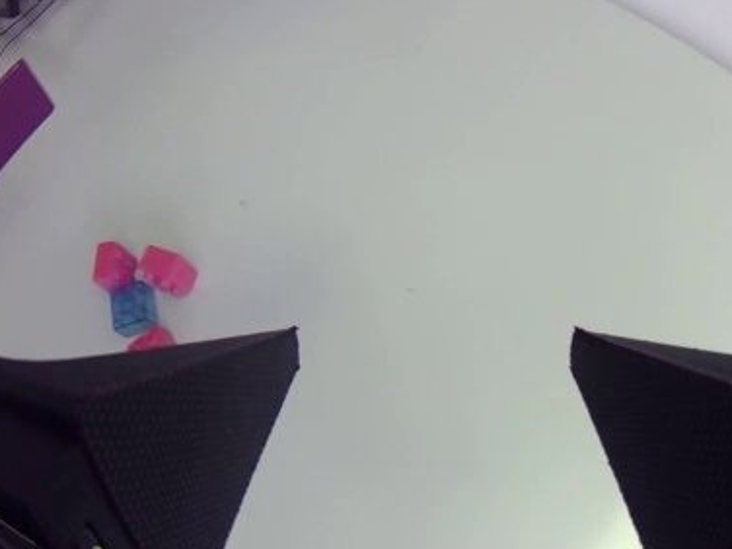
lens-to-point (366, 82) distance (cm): 37.6
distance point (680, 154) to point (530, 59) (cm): 17.4
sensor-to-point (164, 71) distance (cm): 42.0
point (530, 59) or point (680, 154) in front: point (680, 154)
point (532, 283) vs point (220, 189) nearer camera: point (532, 283)
